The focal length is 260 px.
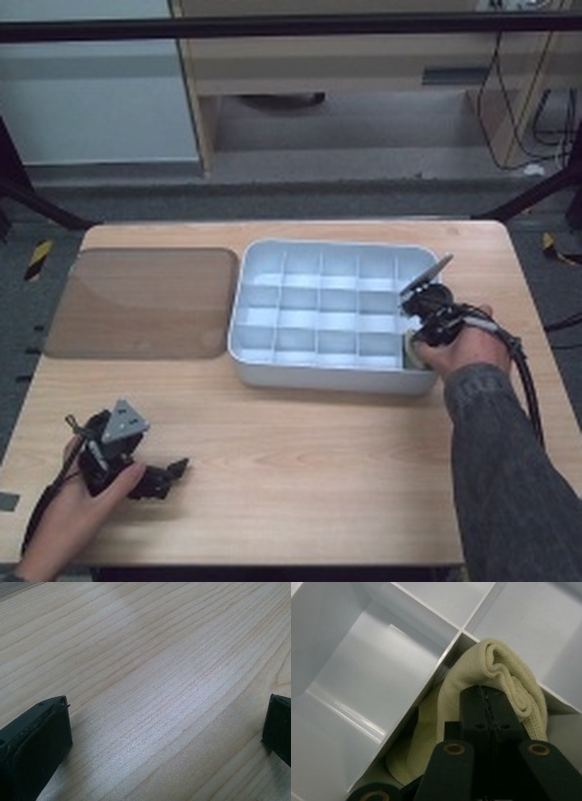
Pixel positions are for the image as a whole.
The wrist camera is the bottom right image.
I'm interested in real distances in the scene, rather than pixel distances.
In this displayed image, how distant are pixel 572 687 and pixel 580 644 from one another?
3.7 centimetres

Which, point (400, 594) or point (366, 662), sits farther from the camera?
point (366, 662)

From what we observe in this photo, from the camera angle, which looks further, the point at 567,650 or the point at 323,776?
the point at 567,650

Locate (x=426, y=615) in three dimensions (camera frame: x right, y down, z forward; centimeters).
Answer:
(-0.4, -3.2, 11.0)

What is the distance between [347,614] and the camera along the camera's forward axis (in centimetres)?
14.4

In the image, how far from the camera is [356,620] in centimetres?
15.6

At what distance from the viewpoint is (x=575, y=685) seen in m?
0.121

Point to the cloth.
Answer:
(514, 683)

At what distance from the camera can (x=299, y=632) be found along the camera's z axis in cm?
12.0

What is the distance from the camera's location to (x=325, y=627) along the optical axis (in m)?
0.134

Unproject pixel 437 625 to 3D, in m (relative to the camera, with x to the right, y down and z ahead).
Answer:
(0.000, -0.029, 0.113)

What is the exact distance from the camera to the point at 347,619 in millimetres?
147

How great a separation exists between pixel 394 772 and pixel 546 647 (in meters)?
0.113

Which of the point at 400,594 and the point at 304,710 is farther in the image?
the point at 304,710

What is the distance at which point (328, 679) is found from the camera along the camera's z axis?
0.156m

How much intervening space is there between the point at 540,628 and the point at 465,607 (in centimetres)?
4.8

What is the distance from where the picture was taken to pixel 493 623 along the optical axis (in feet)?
0.504

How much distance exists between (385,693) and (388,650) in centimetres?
2.5
